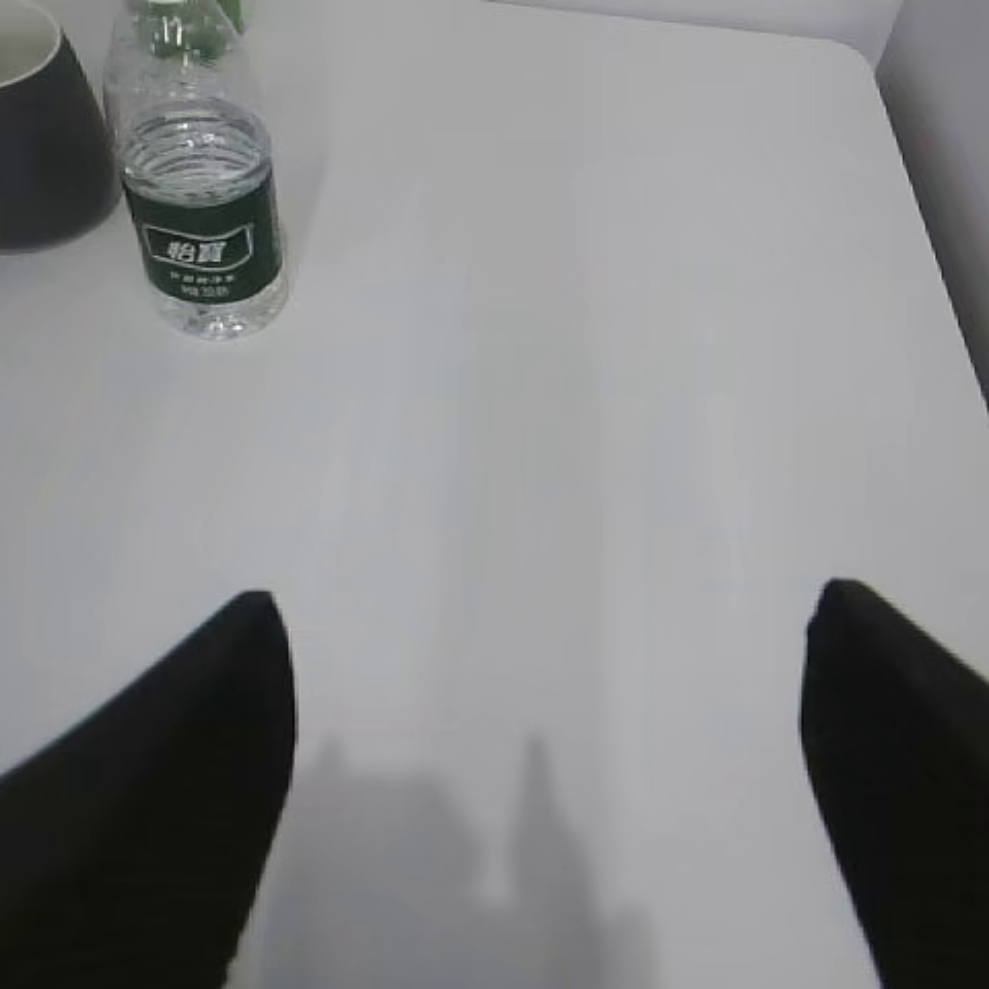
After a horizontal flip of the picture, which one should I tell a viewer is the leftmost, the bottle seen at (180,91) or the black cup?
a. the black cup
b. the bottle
b.
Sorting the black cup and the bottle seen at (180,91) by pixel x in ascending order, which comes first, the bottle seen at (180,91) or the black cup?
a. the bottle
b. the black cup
b.
